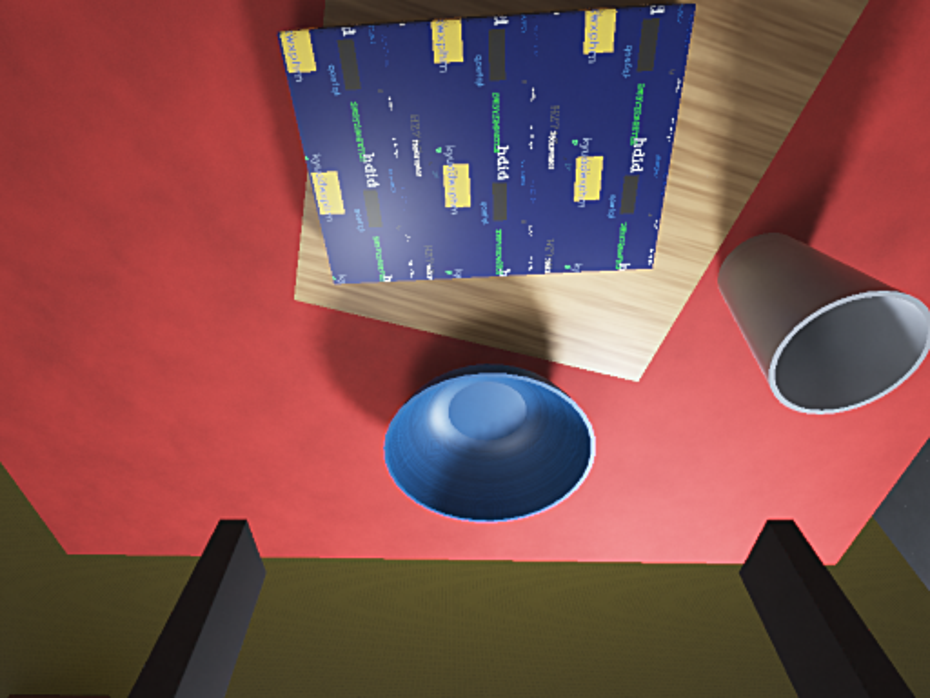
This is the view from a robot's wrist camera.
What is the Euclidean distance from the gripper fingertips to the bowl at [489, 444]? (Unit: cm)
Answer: About 36.0 cm from the bowl at [489, 444].
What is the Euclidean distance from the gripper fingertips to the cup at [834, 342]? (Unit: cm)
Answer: About 32.4 cm from the cup at [834, 342].
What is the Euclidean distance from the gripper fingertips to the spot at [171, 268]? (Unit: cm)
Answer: About 36.1 cm from the spot at [171, 268].
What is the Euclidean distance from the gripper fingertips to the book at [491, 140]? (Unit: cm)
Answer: About 24.8 cm from the book at [491, 140].
